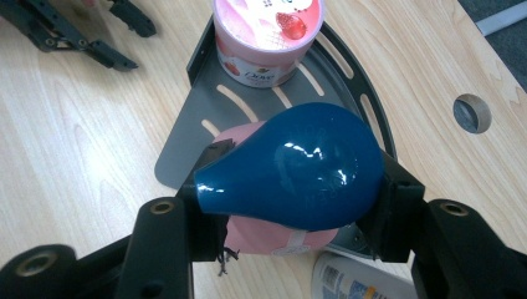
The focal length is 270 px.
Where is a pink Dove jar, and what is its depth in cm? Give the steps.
Position in the image: (267, 29)
Edges: (216, 44), (311, 44)
Apparent size = 311 - 216 = 95 px
Physical size: about 8.4 cm
Distance from the camera = focal length * physical size / apparent size = 270 * 8.4 / 95 = 23.9 cm
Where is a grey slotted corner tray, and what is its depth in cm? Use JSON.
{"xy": [209, 105], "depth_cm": 27.2}
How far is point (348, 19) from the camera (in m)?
0.321
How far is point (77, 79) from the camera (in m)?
0.263
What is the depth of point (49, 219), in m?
0.232
